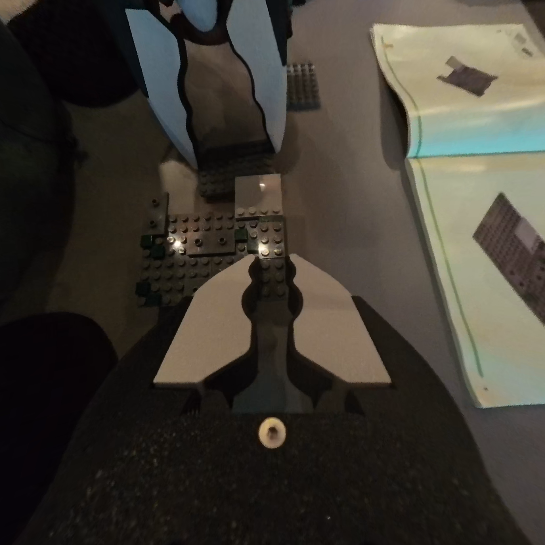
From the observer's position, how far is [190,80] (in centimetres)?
24.5

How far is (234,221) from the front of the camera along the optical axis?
156 mm

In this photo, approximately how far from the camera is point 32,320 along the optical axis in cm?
15.6

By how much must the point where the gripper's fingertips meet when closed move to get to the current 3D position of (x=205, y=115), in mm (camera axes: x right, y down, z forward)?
(-67, -149, 85)

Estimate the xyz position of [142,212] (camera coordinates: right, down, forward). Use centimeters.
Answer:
(-11.2, -5.1, 19.6)

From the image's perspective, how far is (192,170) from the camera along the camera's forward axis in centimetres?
20.8

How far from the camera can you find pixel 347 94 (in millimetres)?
236

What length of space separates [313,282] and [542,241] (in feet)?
0.69

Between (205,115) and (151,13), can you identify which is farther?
(205,115)

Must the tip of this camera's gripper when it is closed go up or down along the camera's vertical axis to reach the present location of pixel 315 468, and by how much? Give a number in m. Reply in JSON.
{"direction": "down", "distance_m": 0.046}

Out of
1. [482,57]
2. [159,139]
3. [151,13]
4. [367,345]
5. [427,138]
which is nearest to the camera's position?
[367,345]

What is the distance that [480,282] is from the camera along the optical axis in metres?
0.17

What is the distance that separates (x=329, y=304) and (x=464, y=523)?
6.1 cm

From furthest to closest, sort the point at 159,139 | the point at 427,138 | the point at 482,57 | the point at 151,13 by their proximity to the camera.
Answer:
1. the point at 482,57
2. the point at 159,139
3. the point at 427,138
4. the point at 151,13

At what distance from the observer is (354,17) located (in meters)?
0.28

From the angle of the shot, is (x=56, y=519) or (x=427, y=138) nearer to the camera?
(x=56, y=519)

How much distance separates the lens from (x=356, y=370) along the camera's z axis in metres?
0.07

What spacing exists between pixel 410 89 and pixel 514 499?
0.32 meters

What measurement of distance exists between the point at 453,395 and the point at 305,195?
0.589 ft

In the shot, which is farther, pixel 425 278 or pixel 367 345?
pixel 425 278

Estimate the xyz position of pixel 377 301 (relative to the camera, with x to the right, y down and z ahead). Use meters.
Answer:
(0.078, 0.021, 0.170)

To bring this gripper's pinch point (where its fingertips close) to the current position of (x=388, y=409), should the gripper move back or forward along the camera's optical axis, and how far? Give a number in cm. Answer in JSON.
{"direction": "back", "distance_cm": 8.7}

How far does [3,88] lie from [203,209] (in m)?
0.16

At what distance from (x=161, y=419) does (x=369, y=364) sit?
57 mm

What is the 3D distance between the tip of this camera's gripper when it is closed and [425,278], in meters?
0.12

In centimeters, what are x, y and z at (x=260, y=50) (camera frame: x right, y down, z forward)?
(-0.7, -14.1, 14.5)

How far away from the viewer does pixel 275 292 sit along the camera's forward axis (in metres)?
0.14
